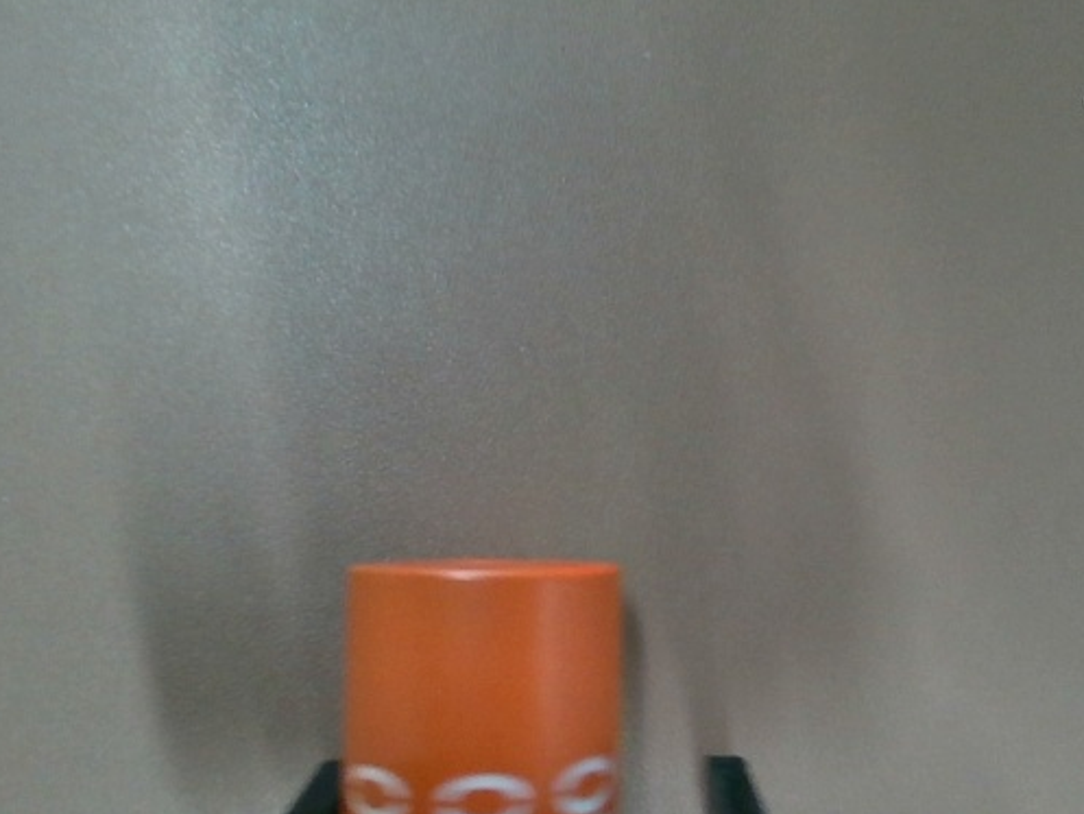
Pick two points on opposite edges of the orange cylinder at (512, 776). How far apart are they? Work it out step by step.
Real span ~ 4.1 cm
Edge pixels: (344, 775), (616, 777)
Apparent span = sqrt((616 - 344)**2 + (777 - 775)**2) = 272 px
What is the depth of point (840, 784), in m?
0.17
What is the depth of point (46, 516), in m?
0.15
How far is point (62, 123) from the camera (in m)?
0.16
